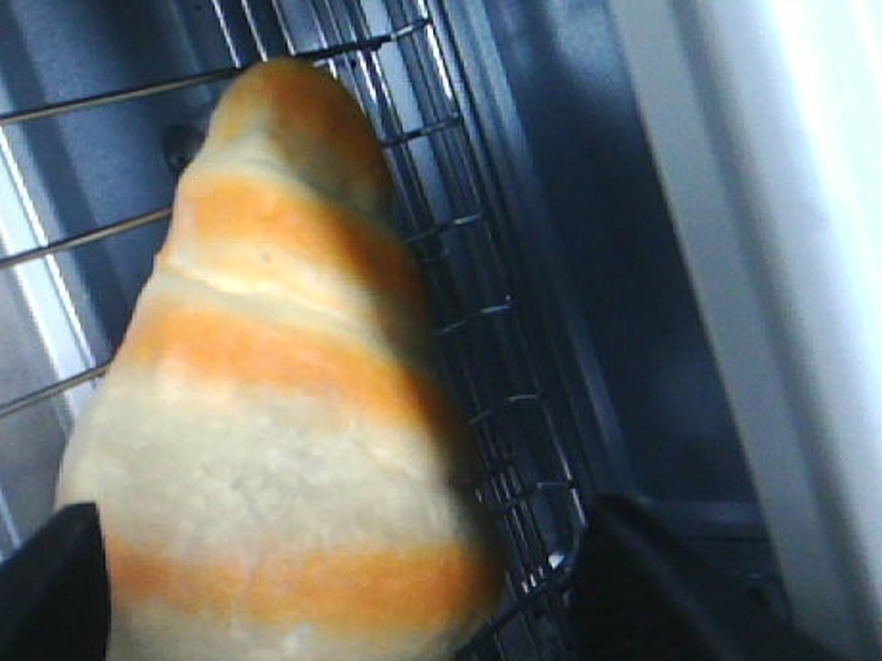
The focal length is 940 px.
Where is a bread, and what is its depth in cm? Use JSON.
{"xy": [271, 455], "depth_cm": 14.4}
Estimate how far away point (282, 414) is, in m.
0.146
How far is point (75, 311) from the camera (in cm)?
21.2
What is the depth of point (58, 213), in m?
0.216
